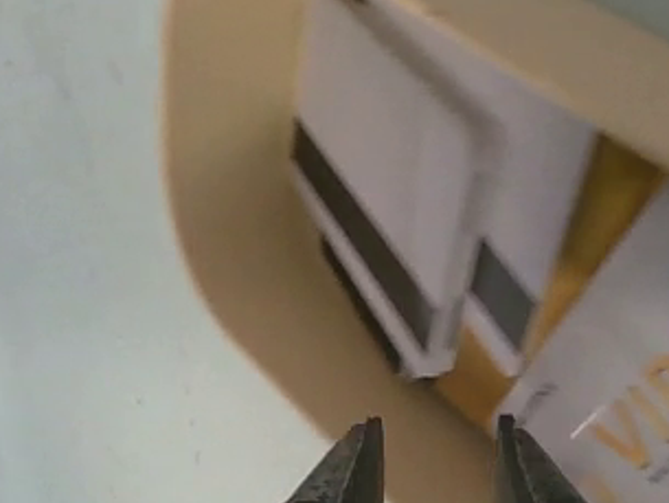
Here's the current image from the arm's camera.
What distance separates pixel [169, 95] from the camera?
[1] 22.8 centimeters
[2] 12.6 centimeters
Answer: [1]
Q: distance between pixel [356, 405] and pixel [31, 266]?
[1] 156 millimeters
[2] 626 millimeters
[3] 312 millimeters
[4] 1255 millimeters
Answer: [3]
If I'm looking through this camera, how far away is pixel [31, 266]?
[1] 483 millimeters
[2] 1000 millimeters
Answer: [1]
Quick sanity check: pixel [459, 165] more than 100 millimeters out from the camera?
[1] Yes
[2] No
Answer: [1]
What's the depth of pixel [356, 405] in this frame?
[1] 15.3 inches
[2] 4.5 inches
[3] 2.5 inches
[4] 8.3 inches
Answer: [4]
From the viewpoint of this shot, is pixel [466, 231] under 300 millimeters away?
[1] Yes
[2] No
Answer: [1]
